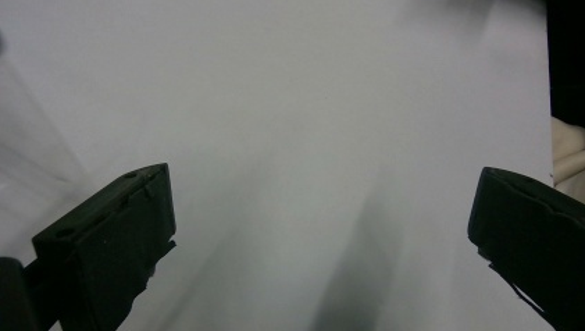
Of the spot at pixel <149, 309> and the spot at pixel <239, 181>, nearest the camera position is the spot at pixel <149, 309>.
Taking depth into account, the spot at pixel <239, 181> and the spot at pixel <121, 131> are 6.2cm apart.
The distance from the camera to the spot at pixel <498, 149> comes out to 18.7cm.
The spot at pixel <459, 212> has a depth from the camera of 15.4cm.
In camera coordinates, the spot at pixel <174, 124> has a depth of 15.2cm.
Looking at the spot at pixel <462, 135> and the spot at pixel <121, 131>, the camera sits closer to the spot at pixel <121, 131>.
